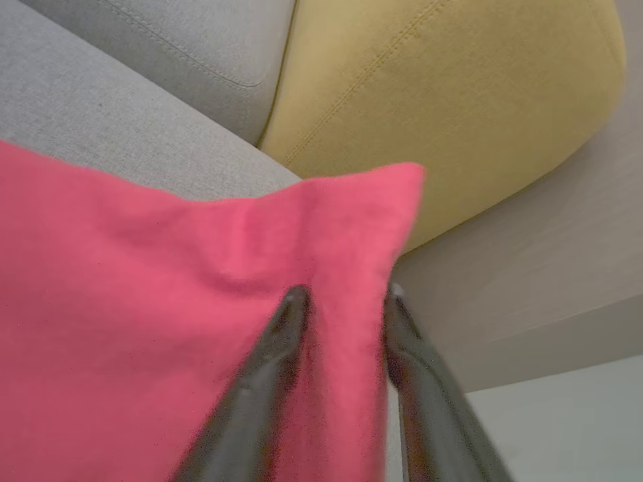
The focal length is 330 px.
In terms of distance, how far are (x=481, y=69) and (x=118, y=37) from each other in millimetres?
381

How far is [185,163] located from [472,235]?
417 millimetres

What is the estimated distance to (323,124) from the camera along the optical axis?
41.2 centimetres

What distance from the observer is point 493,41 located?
32.3cm

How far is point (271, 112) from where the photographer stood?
0.500 metres

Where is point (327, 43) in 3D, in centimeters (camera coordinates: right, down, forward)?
(0.9, -25.4, 44.3)

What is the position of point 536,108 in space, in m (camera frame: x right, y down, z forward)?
(0.241, -0.149, 0.365)

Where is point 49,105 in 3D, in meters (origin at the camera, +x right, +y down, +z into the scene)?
(-0.177, -0.088, 0.224)

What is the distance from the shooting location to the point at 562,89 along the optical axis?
1.164 ft

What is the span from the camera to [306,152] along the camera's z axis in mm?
438

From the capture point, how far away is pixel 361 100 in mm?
380

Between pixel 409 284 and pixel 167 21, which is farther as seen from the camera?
pixel 409 284

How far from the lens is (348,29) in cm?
40.6

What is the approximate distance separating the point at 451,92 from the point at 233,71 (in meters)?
0.281

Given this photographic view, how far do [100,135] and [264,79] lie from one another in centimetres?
32.3

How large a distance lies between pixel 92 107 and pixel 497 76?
366mm

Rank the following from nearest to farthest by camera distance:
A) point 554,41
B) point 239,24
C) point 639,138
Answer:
point 554,41 → point 639,138 → point 239,24

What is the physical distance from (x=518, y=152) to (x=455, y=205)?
0.105 metres

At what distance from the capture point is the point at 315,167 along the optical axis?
0.443m

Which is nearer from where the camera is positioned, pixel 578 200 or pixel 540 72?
pixel 540 72

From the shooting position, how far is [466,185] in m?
0.446

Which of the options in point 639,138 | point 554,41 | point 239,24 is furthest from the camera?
point 239,24

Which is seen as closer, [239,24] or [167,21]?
[167,21]
